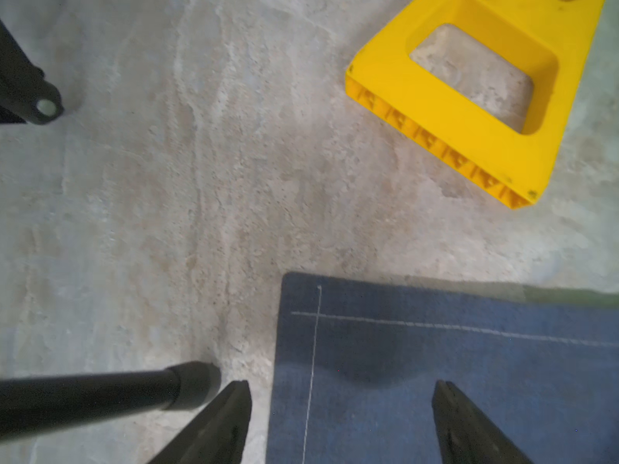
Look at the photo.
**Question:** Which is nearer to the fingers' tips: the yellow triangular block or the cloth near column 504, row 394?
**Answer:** the cloth

